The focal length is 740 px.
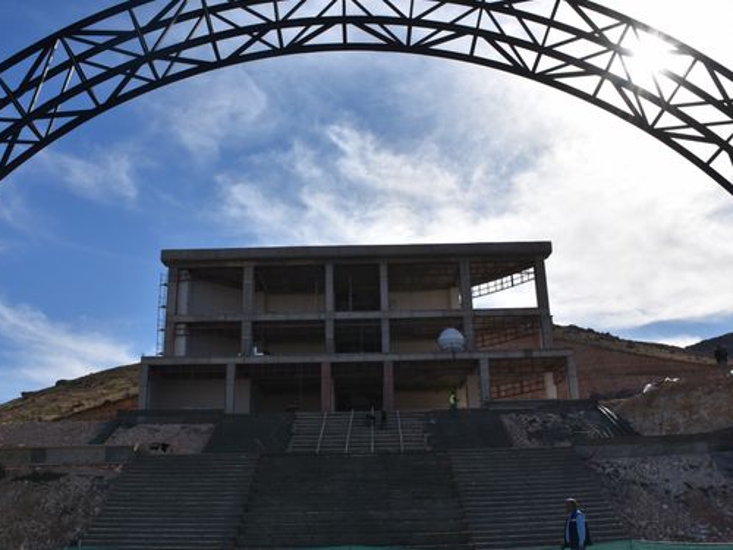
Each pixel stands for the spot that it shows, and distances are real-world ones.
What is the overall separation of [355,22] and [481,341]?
1613 inches

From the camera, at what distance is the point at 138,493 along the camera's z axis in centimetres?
2258

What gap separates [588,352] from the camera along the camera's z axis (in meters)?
58.1

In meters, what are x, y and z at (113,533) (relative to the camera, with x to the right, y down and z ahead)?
(-6.97, 7.11, 20.24)

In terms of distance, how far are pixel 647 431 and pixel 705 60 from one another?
894 inches

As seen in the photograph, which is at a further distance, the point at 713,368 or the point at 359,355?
the point at 713,368

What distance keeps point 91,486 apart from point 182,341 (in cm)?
2432

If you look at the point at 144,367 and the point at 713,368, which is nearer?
the point at 144,367

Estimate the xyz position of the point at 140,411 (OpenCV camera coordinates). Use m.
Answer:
(-11.56, 6.96, 37.52)

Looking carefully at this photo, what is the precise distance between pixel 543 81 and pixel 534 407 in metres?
24.5

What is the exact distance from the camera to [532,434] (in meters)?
32.3

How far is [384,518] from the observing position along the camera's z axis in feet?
66.3

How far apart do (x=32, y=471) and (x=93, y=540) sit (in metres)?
5.51

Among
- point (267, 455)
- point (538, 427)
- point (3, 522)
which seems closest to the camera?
point (3, 522)

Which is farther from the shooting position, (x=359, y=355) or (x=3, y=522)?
(x=359, y=355)

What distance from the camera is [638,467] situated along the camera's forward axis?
2371 centimetres

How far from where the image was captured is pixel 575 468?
23.8 meters

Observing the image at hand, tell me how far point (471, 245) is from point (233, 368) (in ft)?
54.8

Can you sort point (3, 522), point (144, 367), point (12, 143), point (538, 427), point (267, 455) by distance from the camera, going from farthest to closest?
1. point (144, 367)
2. point (538, 427)
3. point (267, 455)
4. point (3, 522)
5. point (12, 143)

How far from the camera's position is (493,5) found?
591 inches

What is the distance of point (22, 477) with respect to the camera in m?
23.8

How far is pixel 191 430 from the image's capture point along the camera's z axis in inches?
1359

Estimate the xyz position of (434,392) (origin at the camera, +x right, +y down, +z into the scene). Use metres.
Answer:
(5.04, 8.69, 54.82)
